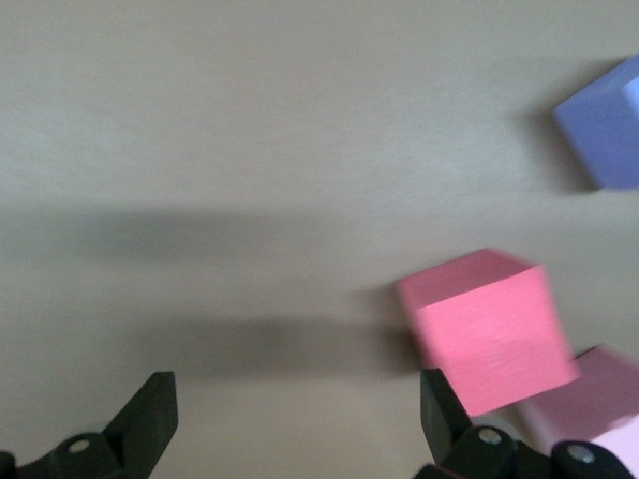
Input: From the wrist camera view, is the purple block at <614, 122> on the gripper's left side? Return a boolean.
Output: false
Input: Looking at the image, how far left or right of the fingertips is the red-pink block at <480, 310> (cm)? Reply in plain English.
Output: Centering the tool tip on the red-pink block at <480, 310> calls for a sideways translation of 8.6 centimetres to the right.
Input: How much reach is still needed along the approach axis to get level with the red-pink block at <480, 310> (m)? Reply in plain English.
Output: The gripper's remaining advance to be level with the red-pink block at <480, 310> is 0.040 metres.
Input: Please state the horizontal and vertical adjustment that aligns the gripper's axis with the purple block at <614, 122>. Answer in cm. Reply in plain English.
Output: The sideways and vertical offset from the gripper's axis to the purple block at <614, 122> is 15.7 centimetres to the right and 10.5 centimetres up.
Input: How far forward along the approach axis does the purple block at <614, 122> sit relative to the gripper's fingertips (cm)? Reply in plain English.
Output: Counting only the direction the gripper points, the purple block at <614, 122> is ahead of the jaw tips by 5.5 centimetres.
